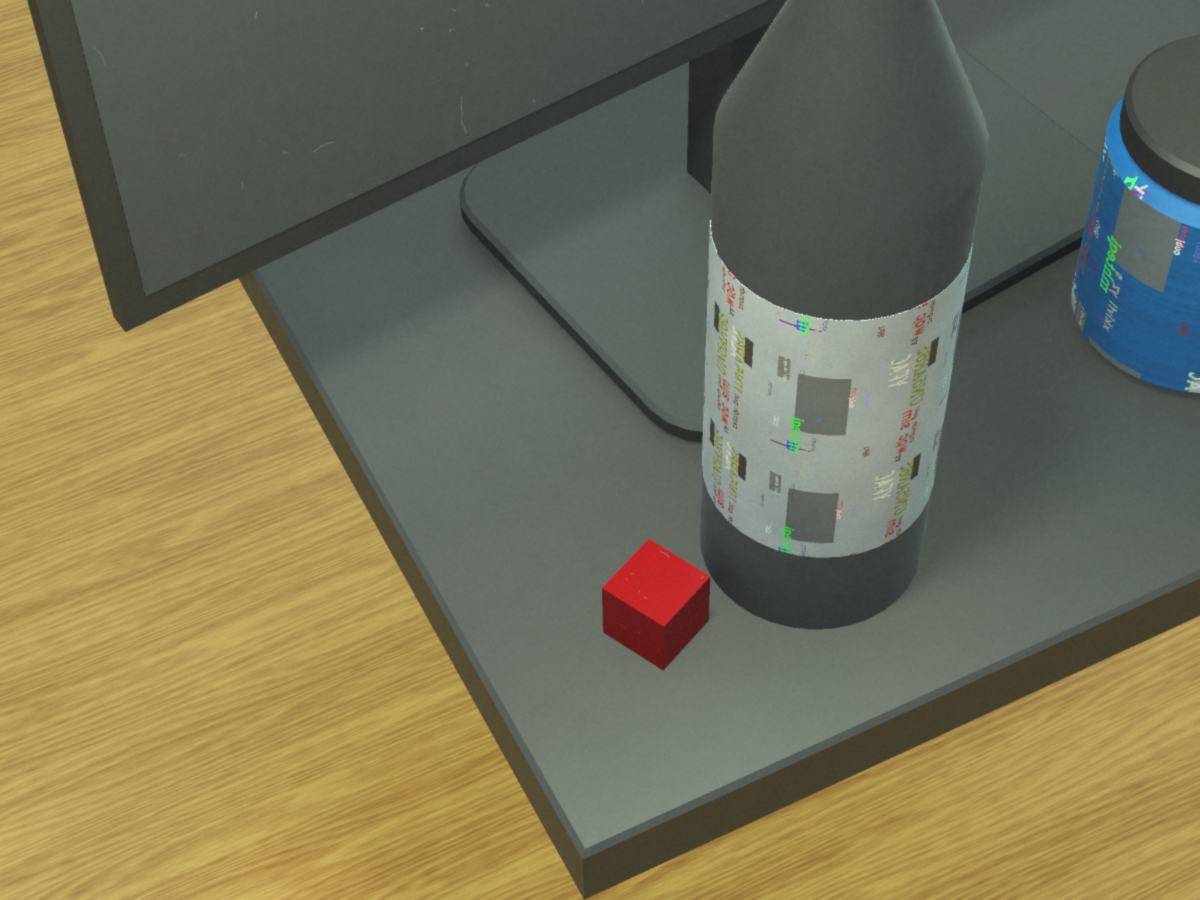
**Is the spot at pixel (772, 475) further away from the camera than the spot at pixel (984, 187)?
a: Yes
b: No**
b

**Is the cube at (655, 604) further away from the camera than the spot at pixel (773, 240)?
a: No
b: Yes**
b

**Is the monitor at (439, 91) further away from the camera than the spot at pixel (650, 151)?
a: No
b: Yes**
a

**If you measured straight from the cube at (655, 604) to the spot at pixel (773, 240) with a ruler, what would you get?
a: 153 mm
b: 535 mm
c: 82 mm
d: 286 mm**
a

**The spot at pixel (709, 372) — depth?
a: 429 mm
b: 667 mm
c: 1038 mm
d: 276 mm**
b

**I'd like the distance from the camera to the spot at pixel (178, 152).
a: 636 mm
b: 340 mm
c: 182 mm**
a

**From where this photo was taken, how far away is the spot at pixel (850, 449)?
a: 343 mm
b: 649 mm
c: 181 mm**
b

